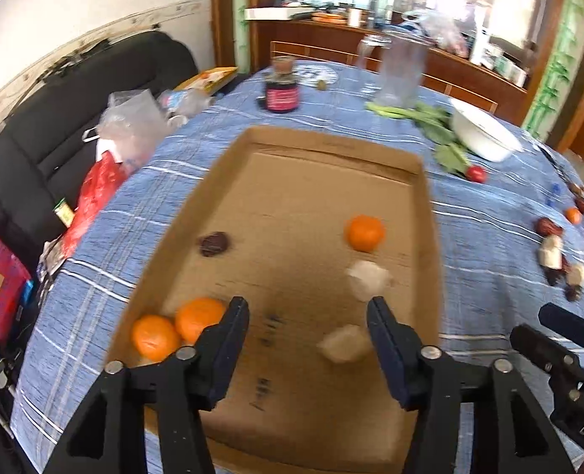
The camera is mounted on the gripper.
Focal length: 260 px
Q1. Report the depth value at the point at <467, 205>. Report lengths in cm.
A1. 26.1 cm

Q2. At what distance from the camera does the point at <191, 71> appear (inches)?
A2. 39.8 in

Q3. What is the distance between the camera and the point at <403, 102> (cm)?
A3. 37.6 cm

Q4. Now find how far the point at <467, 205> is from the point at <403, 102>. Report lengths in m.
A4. 0.229 m

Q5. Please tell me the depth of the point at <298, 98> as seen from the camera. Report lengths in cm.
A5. 37.0 cm

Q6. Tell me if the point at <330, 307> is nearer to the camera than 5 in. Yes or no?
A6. No

